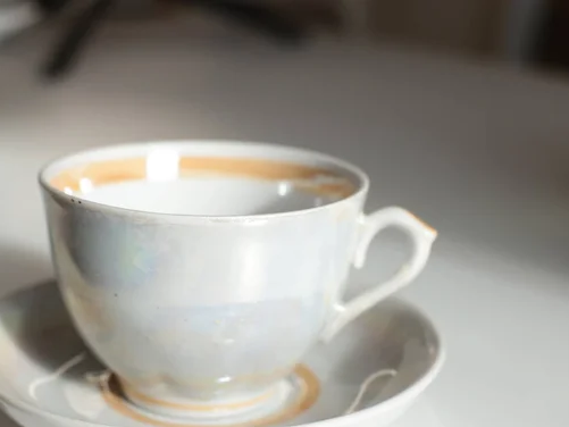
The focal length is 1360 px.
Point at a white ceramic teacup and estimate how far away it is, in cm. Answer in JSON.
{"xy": [210, 265], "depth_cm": 36.5}
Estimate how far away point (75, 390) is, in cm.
39.9
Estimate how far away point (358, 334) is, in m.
0.434
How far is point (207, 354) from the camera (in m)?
0.376
